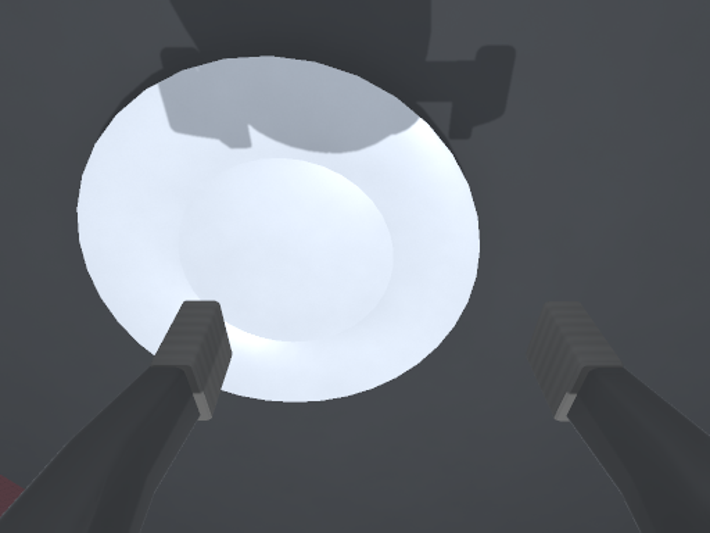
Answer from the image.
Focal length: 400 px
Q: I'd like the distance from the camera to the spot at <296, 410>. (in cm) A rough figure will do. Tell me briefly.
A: The range from the camera to the spot at <296, 410> is 30 cm.
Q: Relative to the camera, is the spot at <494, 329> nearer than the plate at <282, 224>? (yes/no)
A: No.
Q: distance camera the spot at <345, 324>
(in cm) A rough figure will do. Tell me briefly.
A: The distance between the lens and the spot at <345, 324> is 25 cm.
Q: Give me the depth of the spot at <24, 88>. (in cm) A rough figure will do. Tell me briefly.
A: The camera sees the spot at <24, 88> at a depth of 18 cm.
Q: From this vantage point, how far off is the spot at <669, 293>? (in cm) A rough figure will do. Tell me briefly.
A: The distance between the lens and the spot at <669, 293> is 25 cm.
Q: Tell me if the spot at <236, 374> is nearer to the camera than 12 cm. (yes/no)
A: No.
